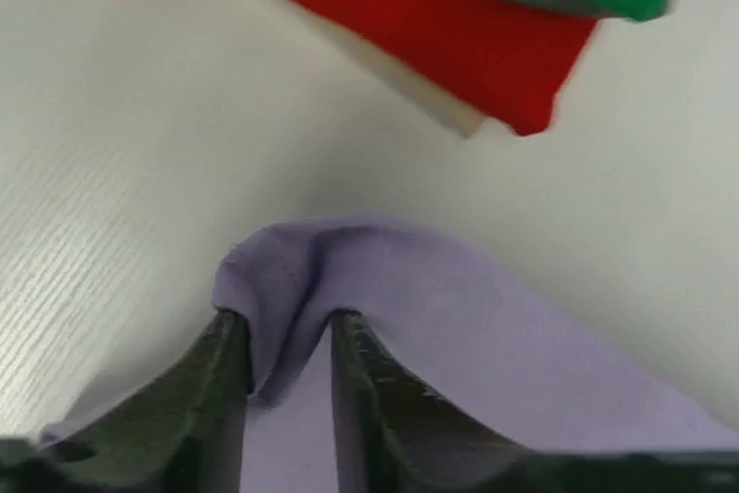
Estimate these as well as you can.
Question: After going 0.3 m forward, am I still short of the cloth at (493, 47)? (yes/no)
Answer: no

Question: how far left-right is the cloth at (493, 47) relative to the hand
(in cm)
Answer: 7.4 to the right

